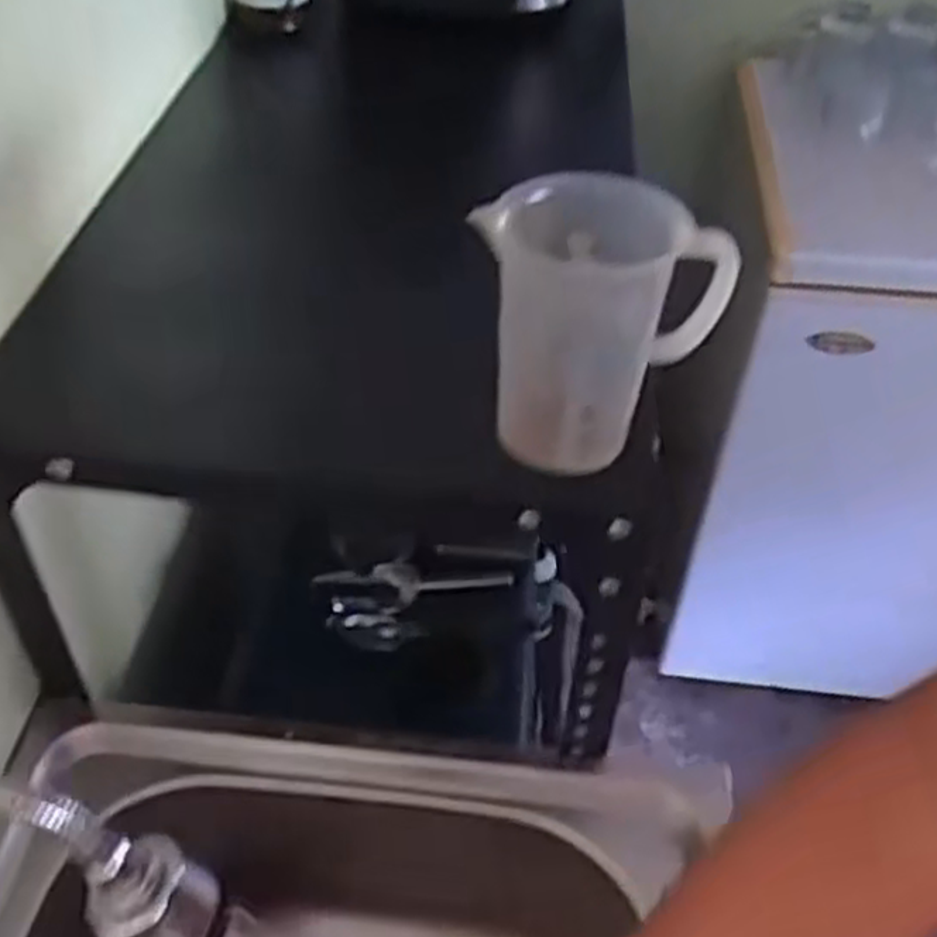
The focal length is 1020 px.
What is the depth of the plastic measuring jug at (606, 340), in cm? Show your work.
Edges: (584, 170), (584, 476)
Real span ~ 16.3 cm
Span in pixels = 476 - 170 = 306 px
Depth = focal length * real span / span in pixels = 1020 * 16.3 / 306 = 54.3 cm
